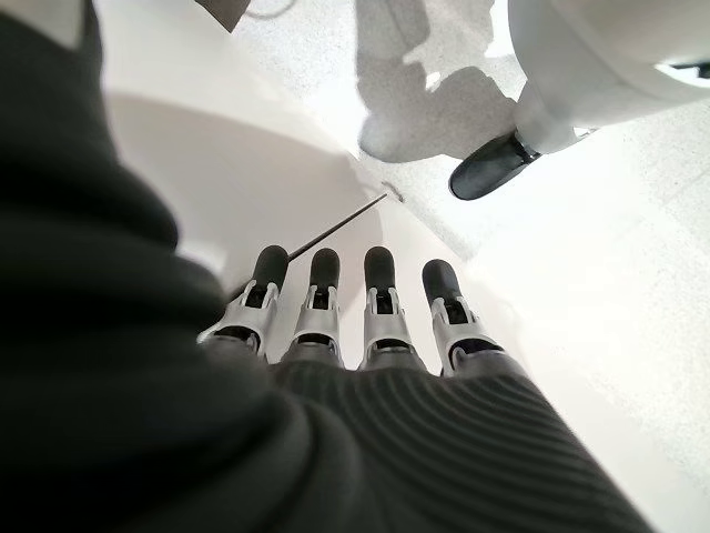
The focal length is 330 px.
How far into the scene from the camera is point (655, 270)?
472mm

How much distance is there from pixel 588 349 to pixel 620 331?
2.02 inches

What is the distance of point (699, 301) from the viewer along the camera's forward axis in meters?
0.464

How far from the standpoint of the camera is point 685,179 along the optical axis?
0.435 meters

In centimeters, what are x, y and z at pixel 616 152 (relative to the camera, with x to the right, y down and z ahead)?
(40.0, -15.9, 45.2)

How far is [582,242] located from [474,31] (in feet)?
1.121

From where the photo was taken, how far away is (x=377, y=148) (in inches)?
20.86

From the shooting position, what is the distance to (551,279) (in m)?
0.510

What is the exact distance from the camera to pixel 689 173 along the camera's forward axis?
1.419 feet

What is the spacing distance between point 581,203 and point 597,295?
143 millimetres

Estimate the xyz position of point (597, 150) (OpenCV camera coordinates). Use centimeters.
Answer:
(37.7, -16.4, 45.8)

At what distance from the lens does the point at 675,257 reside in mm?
461

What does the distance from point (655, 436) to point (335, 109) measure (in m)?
0.736

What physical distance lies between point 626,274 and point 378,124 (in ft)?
1.414

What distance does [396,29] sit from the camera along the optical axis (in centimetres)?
48.8

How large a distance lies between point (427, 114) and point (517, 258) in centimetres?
26.1

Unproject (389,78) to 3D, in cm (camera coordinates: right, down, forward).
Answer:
(9.7, -28.9, 50.5)

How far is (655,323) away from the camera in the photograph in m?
0.488
